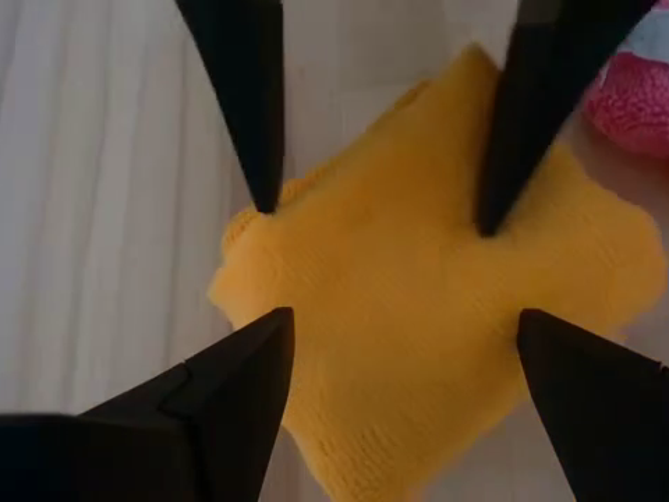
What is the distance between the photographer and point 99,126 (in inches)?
8.05

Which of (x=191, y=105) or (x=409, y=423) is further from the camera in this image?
(x=191, y=105)

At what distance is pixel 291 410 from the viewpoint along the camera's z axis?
0.111 meters

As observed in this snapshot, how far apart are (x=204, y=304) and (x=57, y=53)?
0.147 m

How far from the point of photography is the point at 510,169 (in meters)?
0.101

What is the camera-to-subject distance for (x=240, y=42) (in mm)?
97

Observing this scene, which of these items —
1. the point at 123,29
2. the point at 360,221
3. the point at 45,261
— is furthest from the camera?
the point at 123,29

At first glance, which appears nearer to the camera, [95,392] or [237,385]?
[237,385]

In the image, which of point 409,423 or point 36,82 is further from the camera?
point 36,82

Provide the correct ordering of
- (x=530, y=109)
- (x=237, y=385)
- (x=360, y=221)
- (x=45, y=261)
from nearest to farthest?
(x=237, y=385), (x=530, y=109), (x=360, y=221), (x=45, y=261)

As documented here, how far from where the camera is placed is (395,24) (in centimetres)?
18.8

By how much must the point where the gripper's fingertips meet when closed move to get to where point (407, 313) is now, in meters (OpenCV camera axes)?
(-0.002, -0.005, 0.004)

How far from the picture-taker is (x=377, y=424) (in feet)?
0.351

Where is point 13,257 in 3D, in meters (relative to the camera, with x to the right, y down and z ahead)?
(-0.129, 0.003, 0.193)

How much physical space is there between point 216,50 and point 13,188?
0.507ft

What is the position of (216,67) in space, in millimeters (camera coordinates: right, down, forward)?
(-25, -40, 100)

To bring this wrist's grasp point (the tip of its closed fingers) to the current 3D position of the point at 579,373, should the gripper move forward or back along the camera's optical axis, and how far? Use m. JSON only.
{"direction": "back", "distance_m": 0.031}

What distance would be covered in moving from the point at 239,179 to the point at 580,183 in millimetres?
124

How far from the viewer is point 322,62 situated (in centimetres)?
19.0

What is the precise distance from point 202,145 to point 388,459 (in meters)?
0.142

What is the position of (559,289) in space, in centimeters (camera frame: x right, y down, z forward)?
(5.7, 1.0, 10.9)

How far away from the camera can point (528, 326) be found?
9.7 cm

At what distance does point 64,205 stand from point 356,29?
14.2 cm

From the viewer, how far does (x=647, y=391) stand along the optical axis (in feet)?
0.201

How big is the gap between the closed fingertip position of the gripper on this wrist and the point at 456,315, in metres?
0.011

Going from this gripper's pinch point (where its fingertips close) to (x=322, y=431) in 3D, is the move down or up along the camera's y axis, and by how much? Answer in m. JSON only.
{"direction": "down", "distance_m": 0.023}

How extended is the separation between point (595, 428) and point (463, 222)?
0.188 feet
